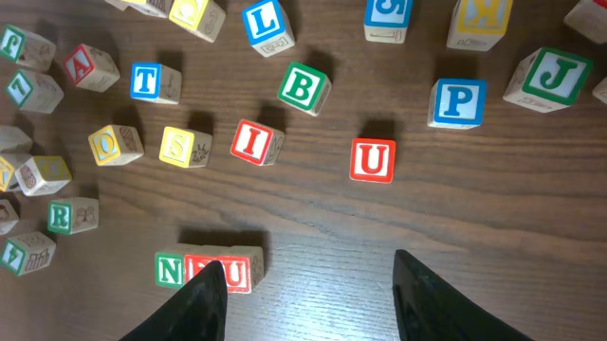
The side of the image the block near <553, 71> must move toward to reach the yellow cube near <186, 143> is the left.
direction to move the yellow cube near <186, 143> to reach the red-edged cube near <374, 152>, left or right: right
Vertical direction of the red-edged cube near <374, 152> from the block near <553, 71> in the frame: down
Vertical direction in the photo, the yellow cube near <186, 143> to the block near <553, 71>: up.
